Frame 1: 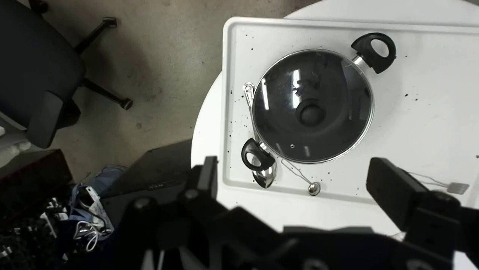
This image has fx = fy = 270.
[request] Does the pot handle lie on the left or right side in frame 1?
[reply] right
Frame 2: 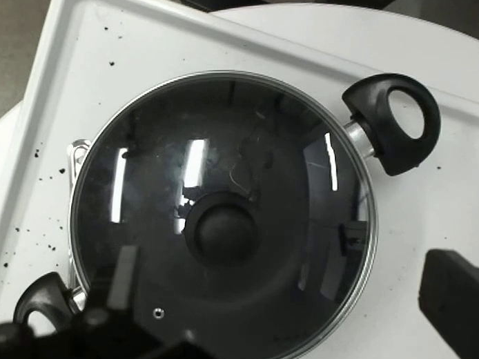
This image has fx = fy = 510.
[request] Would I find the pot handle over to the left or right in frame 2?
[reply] right
